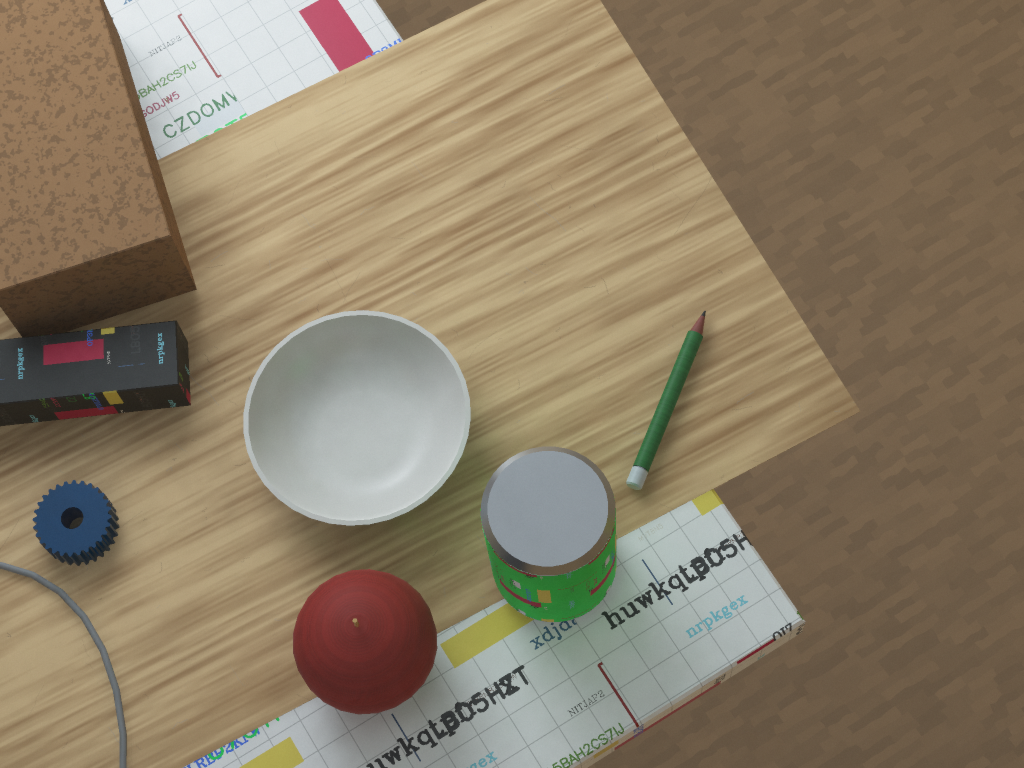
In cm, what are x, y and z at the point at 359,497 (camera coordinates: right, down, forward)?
(-9.2, 6.8, 126.0)

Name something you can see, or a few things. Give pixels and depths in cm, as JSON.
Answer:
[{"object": "gear", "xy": [72, 508], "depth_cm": 125.5}, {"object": "bowl", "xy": [356, 417], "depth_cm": 128.2}]

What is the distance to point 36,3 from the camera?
130.7cm

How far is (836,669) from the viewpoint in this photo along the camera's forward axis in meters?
1.934

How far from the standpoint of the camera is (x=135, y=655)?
1.240 meters

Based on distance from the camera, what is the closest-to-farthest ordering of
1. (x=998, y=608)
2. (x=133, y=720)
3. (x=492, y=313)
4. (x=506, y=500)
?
(x=506, y=500) < (x=133, y=720) < (x=492, y=313) < (x=998, y=608)

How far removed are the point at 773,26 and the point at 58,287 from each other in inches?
43.72

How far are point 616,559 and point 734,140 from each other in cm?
98.6

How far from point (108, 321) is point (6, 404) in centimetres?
9.1

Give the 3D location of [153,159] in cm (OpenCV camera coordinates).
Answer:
(-22.5, -14.1, 131.7)

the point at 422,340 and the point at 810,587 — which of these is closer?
the point at 422,340

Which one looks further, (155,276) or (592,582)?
(155,276)

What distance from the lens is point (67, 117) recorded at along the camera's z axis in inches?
50.28

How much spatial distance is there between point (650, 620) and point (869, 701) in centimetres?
74.8

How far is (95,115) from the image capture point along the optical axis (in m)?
1.277

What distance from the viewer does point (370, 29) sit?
138.2cm

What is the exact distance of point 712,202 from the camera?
1325 millimetres

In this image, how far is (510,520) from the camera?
1.143 meters
